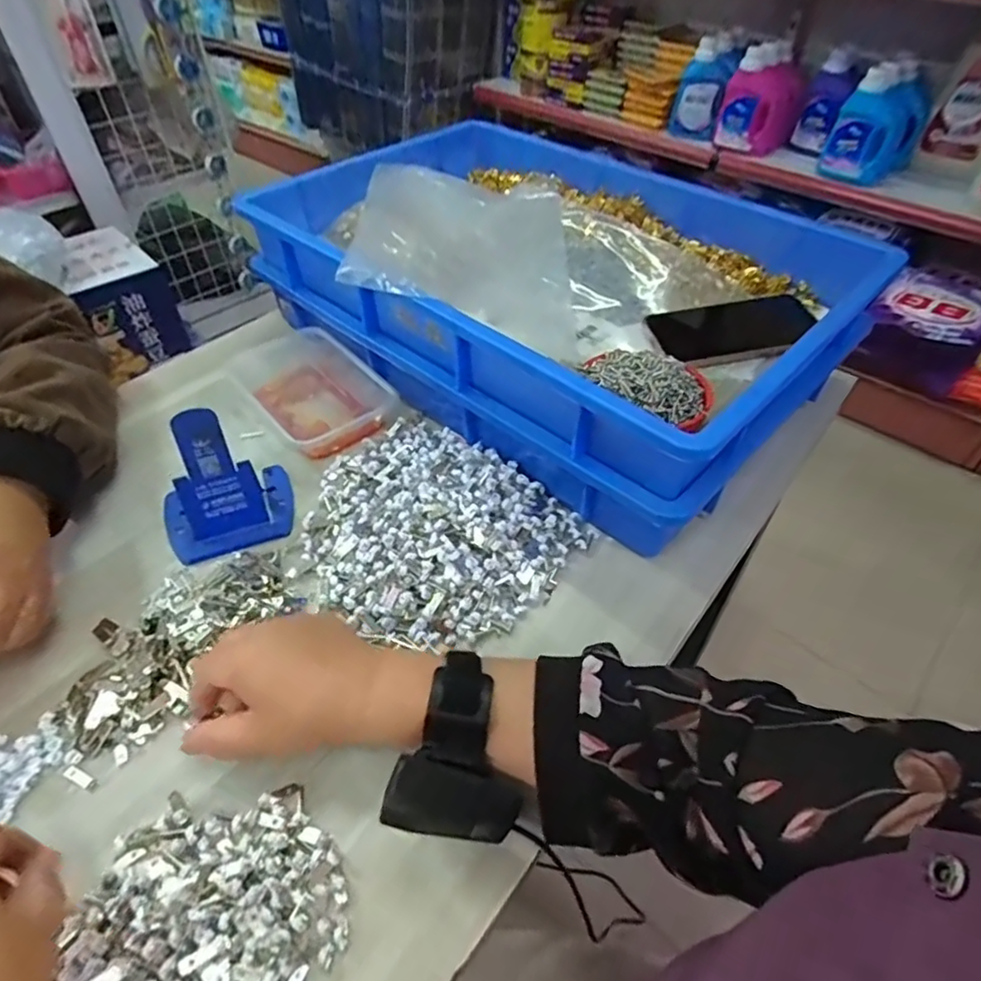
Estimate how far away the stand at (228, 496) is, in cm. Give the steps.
Endpoints: (204, 408), (204, 562)
Physical size: about 12.2 cm
Size in pixels = 562 - 408 = 154 px
Focal length: about 620 px
Distance = focal length * physical size / size in pixels = 620 * 12.2 / 154 = 49.1 cm
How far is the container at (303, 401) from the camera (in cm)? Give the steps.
Endpoints: (270, 341), (359, 442)
Physical size: about 13.6 cm
Size in pixels = sqrt((359 - 270)^2 + (442 - 341)^2) = 135 px
Distance = focal length * physical size / size in pixels = 620 * 13.6 / 135 = 62.5 cm
